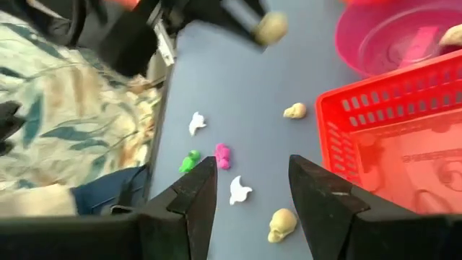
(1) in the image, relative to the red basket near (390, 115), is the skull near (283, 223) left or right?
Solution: left
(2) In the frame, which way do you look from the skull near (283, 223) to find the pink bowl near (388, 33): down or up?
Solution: up
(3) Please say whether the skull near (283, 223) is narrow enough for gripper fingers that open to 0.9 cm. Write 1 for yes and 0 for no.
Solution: 0
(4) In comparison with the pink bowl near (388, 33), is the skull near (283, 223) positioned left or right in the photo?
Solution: left
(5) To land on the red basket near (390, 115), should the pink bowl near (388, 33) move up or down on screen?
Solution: down
